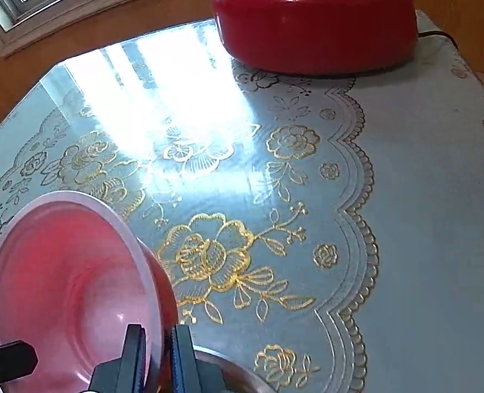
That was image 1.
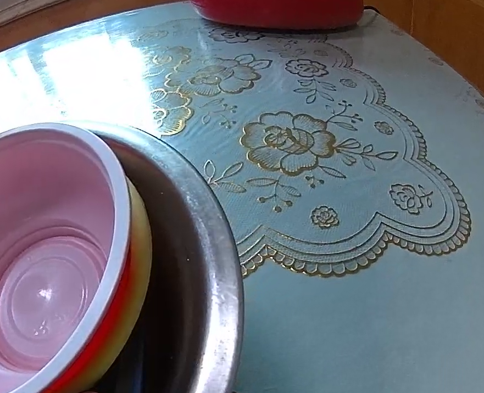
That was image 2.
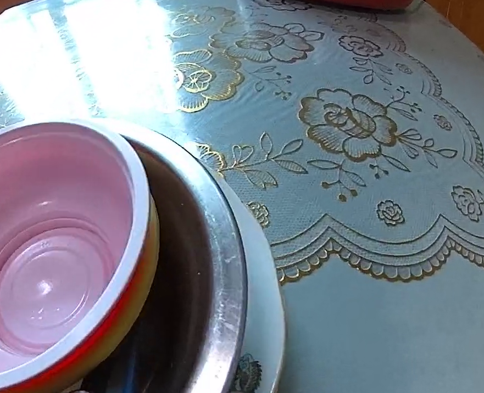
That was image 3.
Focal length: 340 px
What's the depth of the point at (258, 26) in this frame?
39.1cm
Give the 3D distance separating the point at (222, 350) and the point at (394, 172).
20.9cm
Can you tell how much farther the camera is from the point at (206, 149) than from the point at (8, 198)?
12.1cm
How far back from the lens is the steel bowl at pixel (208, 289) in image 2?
8.4cm
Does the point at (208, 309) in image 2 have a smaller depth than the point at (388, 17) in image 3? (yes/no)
Yes
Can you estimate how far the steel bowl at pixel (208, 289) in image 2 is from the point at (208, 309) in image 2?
0.5cm
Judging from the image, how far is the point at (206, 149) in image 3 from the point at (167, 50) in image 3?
17.8cm
